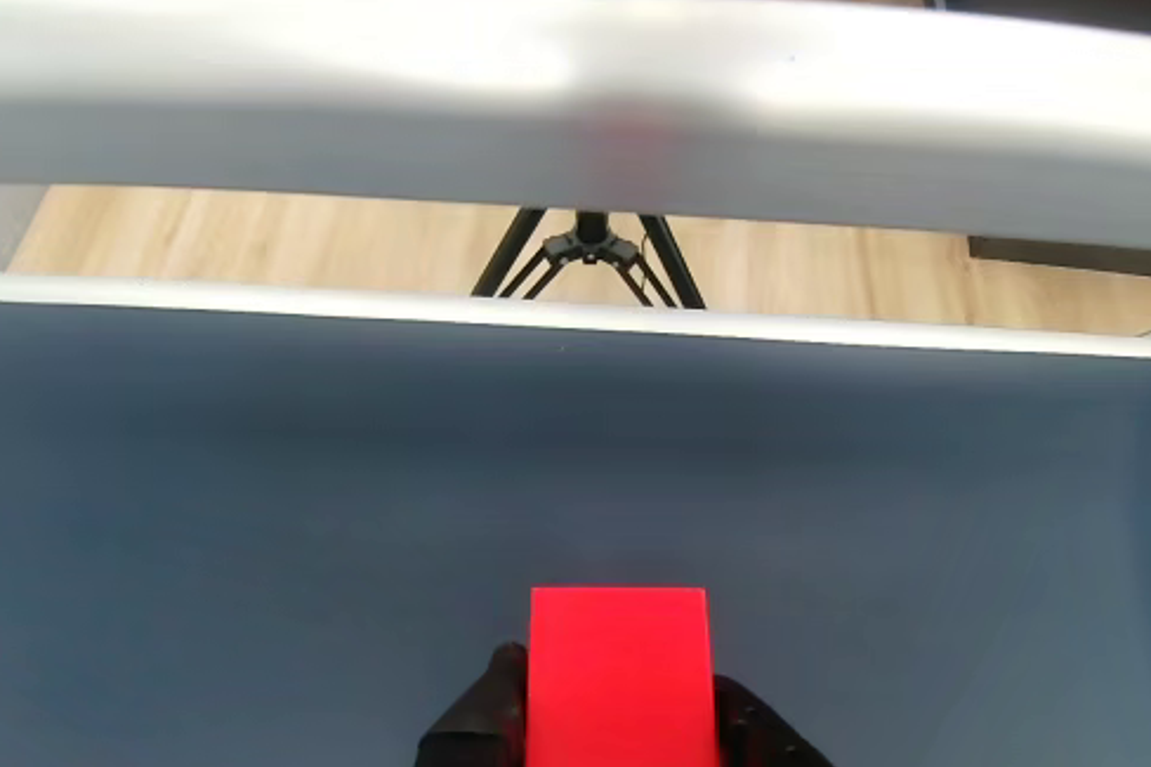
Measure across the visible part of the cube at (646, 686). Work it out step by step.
Physical span ≈ 3.7 cm
Edges: (527, 686), (713, 686)
Span in pixels = 713 − 527 = 186 px
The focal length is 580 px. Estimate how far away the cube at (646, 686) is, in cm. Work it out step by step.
Depth = focal length × physical span / span in pixels = 580 × 3.7 / 186 = 11.5 cm
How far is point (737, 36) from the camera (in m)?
0.105
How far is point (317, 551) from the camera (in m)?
0.161
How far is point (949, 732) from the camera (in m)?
0.160
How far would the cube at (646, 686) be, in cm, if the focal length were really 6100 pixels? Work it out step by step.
Depth = focal length × physical span / span in pixels = 6100 × 3.7 / 186 = 121.3 cm
